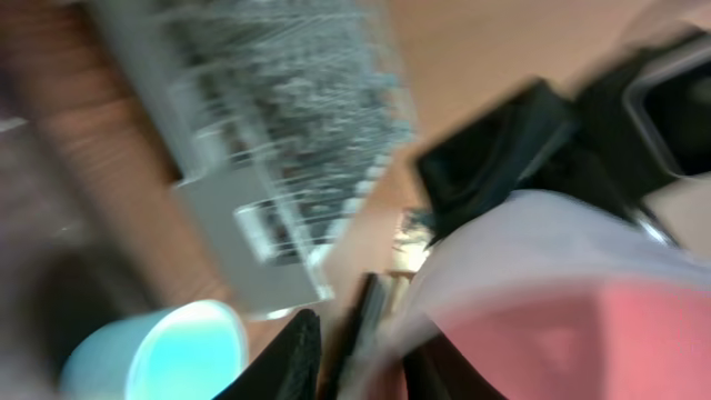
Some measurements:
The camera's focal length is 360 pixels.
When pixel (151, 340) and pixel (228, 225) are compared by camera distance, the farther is pixel (228, 225).
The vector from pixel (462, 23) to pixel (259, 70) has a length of 47 centimetres.
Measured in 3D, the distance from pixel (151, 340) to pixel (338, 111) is 44 centimetres.
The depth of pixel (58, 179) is 24 centimetres.
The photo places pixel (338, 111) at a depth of 57 centimetres.
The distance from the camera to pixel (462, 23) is 71 centimetres.
